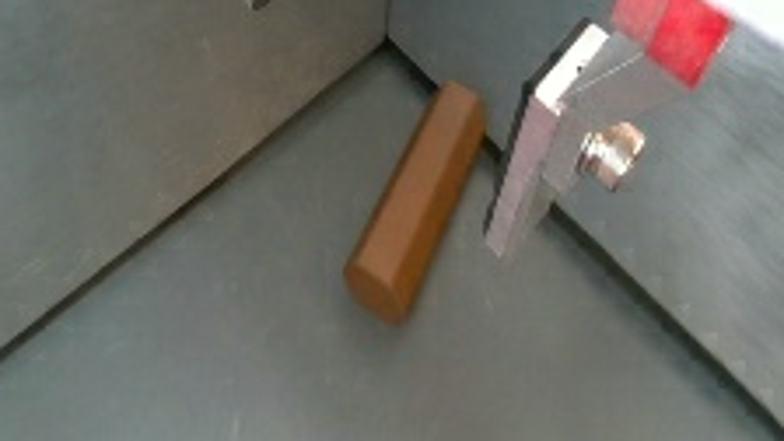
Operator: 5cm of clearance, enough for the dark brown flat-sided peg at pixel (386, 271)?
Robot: Yes
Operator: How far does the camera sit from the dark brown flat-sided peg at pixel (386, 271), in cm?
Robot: 24.1
